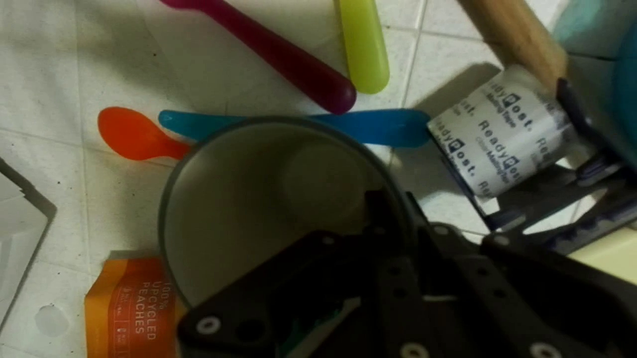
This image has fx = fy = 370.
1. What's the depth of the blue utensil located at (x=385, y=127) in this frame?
About 214 mm
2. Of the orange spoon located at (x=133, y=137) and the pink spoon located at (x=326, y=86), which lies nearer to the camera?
The pink spoon
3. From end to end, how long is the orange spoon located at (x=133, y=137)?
About 53 mm
